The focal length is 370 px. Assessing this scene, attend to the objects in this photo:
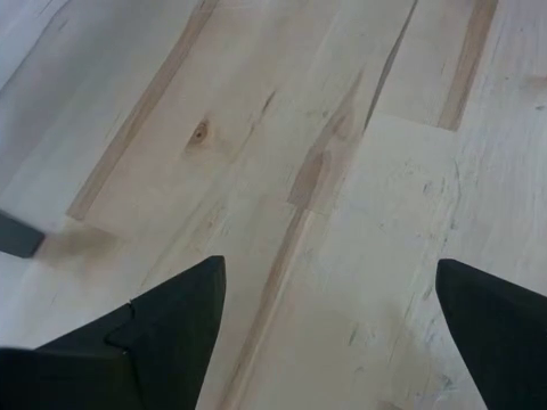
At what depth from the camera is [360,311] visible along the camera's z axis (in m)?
0.153

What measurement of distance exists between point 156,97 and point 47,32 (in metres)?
0.106

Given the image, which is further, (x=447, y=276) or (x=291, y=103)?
(x=291, y=103)

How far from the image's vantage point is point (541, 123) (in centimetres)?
16.9

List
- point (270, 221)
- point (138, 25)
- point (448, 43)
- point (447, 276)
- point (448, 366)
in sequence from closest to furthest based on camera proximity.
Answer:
point (447, 276) → point (448, 366) → point (270, 221) → point (448, 43) → point (138, 25)

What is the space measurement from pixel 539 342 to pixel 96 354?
7.5 cm

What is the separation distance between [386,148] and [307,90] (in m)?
0.055

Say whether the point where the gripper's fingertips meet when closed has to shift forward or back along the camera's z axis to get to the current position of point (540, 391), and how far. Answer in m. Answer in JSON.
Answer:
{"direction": "back", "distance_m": 0.045}

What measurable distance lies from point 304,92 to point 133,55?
113mm

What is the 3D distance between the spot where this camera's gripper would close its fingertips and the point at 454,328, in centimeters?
3.6

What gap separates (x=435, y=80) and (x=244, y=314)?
0.500 ft

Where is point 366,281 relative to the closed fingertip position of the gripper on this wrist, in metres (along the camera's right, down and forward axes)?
(0.023, 0.013, 0.048)

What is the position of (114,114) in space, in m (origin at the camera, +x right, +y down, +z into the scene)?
(-0.091, -0.052, 0.218)

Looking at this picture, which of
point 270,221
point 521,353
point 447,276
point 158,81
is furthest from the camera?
point 158,81

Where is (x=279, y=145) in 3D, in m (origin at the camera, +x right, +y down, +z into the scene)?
(0.003, -0.031, 0.190)

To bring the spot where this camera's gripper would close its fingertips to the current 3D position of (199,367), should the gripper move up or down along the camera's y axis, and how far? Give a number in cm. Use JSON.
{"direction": "down", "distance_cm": 1.9}

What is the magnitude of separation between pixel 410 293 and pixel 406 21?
154 millimetres

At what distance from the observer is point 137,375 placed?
2.43 inches

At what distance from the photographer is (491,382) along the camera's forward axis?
78 mm

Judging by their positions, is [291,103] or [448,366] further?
[291,103]

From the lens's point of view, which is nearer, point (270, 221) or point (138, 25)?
point (270, 221)

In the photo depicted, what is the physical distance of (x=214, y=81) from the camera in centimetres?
21.4

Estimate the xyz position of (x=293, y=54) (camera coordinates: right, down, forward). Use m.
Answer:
(0.012, -0.087, 0.212)

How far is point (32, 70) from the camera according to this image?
0.801 ft

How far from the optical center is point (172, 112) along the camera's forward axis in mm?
211

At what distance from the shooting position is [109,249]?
0.608ft

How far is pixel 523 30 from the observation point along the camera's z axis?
7.51 inches
